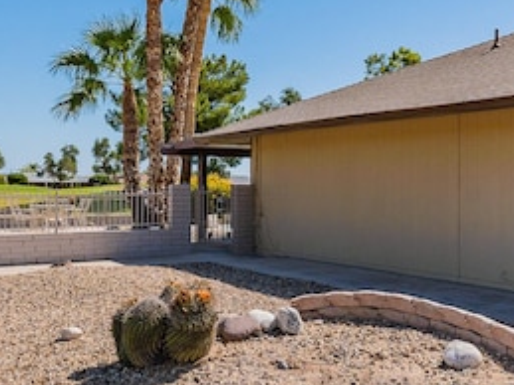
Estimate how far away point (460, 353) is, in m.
4.77
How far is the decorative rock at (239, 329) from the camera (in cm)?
566.0
